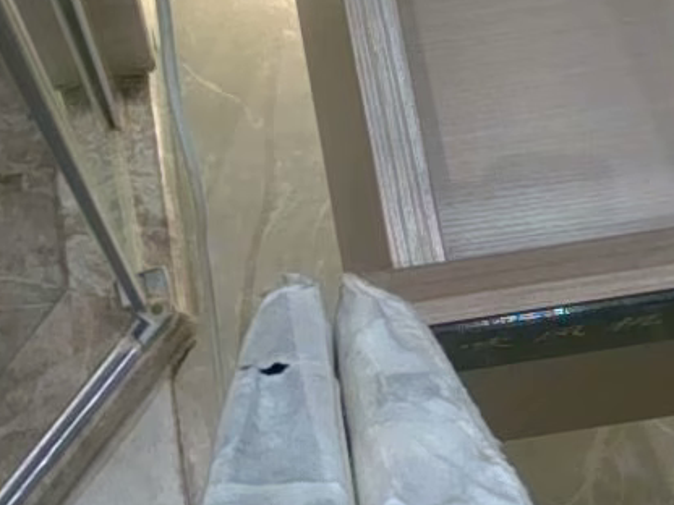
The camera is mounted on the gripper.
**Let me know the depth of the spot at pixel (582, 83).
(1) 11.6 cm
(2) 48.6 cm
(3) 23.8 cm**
(2)

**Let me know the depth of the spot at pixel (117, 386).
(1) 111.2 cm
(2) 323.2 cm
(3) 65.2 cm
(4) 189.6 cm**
(3)

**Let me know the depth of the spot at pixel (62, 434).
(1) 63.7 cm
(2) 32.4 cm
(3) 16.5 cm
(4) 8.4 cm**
(1)

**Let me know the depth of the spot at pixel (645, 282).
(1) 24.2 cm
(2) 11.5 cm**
(1)

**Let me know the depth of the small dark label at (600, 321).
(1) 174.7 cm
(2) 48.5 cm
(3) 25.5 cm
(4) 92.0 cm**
(3)

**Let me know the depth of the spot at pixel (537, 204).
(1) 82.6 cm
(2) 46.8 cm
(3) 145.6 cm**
(2)

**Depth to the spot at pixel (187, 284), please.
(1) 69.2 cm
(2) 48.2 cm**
(1)

